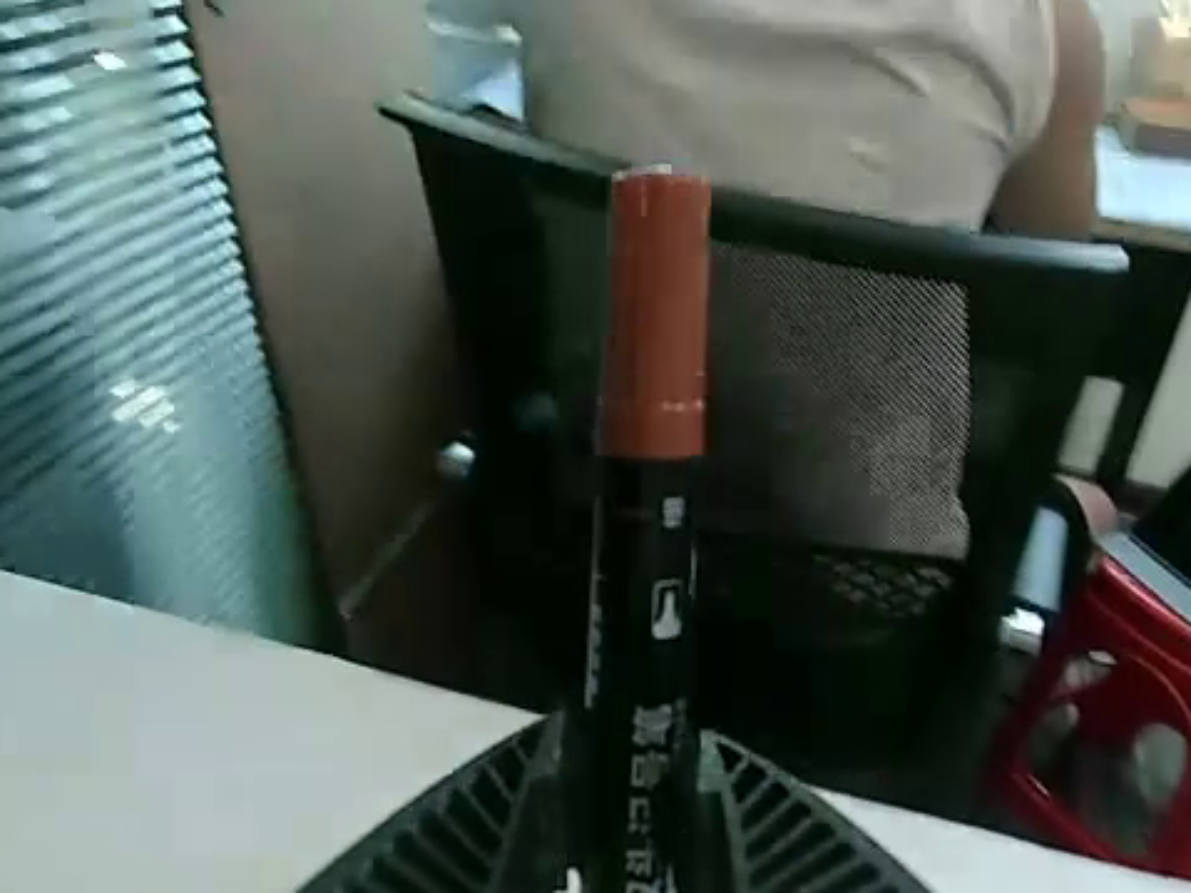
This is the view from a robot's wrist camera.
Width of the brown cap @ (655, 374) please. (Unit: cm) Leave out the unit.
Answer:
1.1
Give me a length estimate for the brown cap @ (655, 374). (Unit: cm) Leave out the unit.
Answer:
3.1
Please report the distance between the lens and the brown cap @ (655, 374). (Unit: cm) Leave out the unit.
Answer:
12.8
